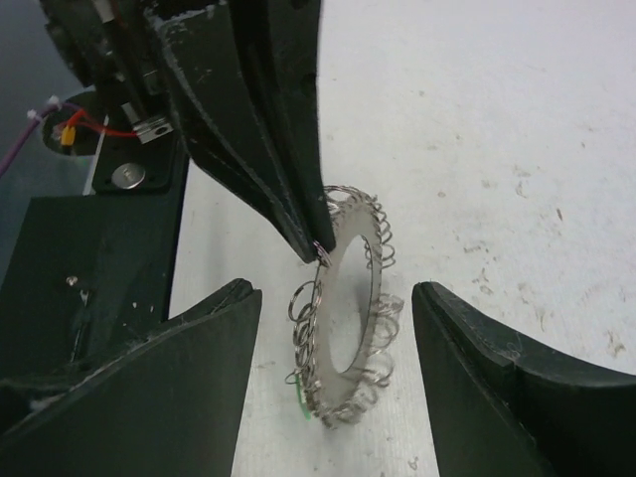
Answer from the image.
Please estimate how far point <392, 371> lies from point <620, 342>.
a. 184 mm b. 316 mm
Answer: a
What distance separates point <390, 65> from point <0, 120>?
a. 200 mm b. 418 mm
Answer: b
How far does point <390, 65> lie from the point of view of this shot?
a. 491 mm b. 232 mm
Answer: a
